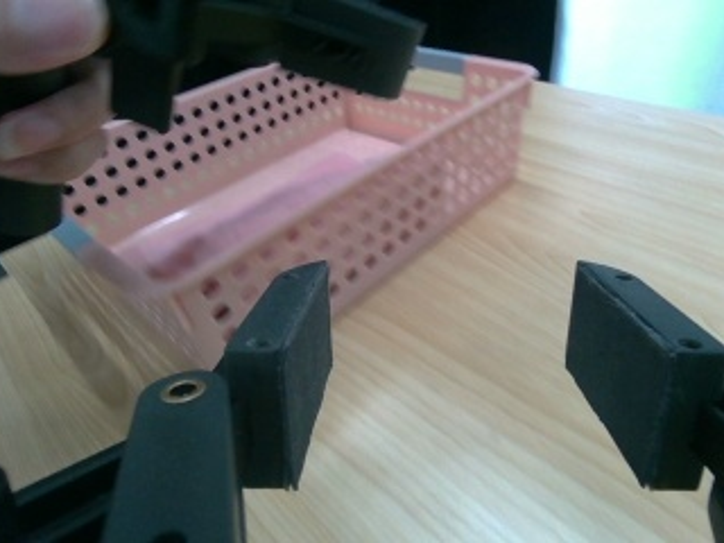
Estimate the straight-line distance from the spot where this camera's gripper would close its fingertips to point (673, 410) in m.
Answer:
0.05

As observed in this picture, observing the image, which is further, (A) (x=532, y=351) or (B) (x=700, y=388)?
(A) (x=532, y=351)

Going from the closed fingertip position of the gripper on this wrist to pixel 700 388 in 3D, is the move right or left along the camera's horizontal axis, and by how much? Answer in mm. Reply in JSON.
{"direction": "right", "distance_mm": 29}

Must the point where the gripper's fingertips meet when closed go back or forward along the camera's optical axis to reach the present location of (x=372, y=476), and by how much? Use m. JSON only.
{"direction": "forward", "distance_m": 0.101}

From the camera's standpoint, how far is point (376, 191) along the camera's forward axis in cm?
26.5

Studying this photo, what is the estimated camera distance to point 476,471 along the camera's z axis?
20.5 centimetres

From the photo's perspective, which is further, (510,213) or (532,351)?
(510,213)

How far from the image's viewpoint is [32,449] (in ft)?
0.83

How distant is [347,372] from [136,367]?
0.12 metres

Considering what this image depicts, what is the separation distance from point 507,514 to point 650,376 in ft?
0.47

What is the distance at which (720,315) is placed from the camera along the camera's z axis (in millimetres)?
245

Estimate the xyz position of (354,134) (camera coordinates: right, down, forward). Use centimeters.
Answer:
(-0.7, -13.3, 48.2)

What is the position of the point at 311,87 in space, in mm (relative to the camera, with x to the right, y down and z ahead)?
(-45, -166, 449)

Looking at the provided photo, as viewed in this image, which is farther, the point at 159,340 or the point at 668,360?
the point at 159,340

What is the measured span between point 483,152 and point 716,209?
0.17 meters

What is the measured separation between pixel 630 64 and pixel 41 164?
6.167 ft

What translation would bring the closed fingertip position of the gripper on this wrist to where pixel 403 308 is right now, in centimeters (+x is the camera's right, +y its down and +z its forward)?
(0.6, 1.5, 17.7)

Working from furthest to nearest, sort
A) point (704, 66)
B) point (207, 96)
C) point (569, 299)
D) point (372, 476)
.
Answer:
point (704, 66) → point (207, 96) → point (569, 299) → point (372, 476)

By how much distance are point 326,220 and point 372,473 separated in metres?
0.12

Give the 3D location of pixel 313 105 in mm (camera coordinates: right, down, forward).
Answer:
(-44, -153, 459)

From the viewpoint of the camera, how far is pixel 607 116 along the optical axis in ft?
1.47

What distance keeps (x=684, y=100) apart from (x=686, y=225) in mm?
1601

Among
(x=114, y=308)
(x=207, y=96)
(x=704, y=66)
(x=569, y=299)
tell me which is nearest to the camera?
(x=569, y=299)

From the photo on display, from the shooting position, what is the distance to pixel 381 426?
230 mm

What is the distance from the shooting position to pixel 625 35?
1.57 meters

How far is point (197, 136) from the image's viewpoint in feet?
1.30

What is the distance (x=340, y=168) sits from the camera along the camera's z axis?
43.0cm
